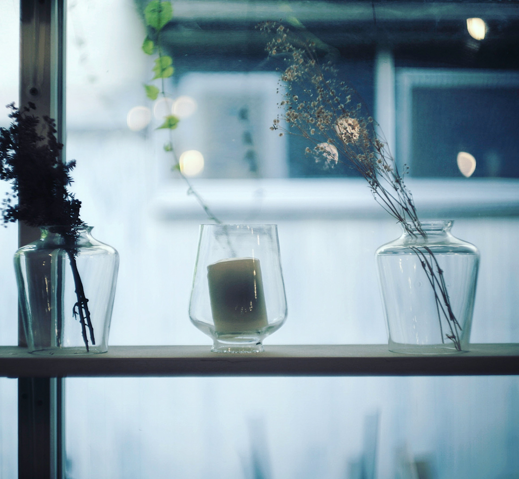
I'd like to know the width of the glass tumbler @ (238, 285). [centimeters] 9.9 centimeters
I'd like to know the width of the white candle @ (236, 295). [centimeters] 5.6 centimeters
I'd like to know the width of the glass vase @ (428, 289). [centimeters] 10.3 centimeters
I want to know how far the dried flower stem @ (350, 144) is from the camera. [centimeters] 85.9 centimeters
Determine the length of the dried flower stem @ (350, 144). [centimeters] 46.6 centimeters
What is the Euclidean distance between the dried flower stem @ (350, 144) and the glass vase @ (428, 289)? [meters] 0.200 meters
